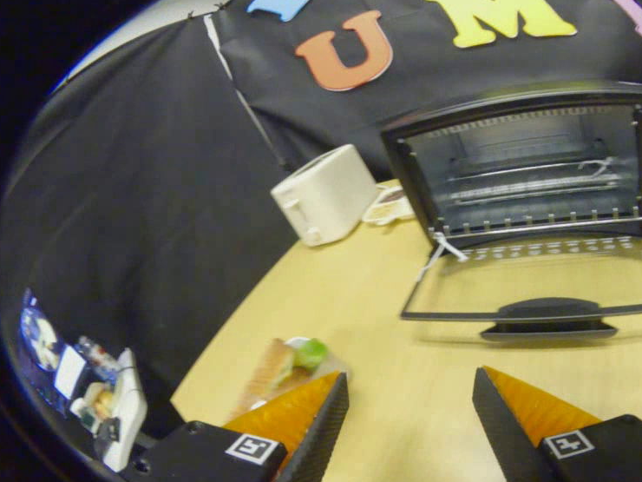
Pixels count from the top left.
the white pop-up toaster at x=323, y=194 camera depth: 52.4 centimeters
camera range to the handle at x=549, y=310: 15.6 centimeters
far object pixel x=375, y=225 vs pixel x=435, y=188: pixel x=375, y=225
true distance pixel x=375, y=225 to the white pop-up toaster at x=323, y=194: 13.3 centimeters
